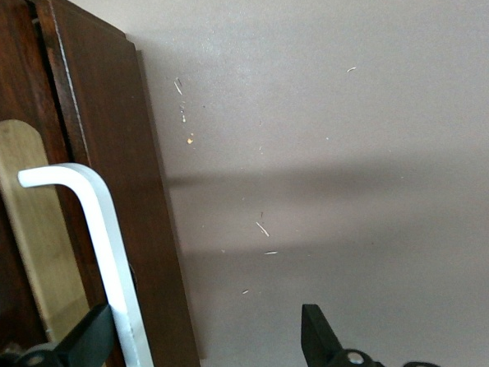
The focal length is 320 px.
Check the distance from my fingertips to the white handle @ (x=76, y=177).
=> Approx. 3.6 in.
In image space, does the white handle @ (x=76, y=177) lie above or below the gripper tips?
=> Above.
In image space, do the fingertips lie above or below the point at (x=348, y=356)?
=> Above.
